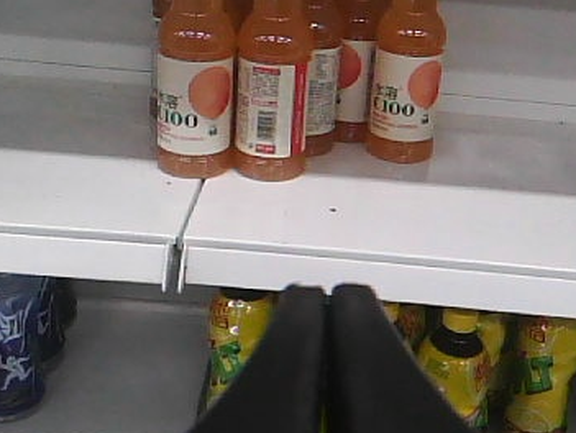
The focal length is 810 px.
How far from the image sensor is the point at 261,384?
90mm

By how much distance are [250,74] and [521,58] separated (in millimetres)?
357

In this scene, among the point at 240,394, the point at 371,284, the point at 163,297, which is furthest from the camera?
the point at 163,297

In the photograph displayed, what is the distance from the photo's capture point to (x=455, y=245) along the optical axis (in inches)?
24.52

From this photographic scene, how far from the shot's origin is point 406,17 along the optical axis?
0.708 meters

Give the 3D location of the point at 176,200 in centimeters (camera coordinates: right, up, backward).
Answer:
(-9.0, 1.3, -66.0)

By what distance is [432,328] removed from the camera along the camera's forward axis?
0.731 metres

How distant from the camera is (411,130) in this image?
742 millimetres

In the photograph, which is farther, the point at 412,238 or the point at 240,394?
the point at 412,238

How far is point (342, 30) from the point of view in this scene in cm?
72.4

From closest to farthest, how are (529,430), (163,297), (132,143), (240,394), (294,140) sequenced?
(240,394) → (294,140) → (132,143) → (529,430) → (163,297)

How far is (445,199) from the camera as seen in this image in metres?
0.692

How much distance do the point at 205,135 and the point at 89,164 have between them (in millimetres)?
108

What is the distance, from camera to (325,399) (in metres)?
0.100

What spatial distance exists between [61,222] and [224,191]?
133mm

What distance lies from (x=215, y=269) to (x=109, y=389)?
1.197 feet

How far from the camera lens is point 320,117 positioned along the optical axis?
0.734 m

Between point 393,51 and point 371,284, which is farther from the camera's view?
point 393,51

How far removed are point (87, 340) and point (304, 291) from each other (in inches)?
35.71

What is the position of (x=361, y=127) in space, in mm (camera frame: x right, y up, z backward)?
(72, 87, -787)

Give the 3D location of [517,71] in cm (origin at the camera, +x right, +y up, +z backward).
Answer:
(25.2, 15.9, -87.3)

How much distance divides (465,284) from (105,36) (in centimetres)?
50.1

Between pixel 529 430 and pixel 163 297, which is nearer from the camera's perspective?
pixel 529 430
